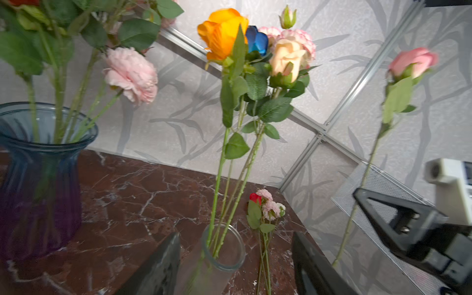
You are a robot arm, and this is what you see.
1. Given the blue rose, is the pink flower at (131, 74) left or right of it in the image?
Left.
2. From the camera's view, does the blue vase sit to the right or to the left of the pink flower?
Left.
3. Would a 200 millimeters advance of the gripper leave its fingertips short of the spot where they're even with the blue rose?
Yes.
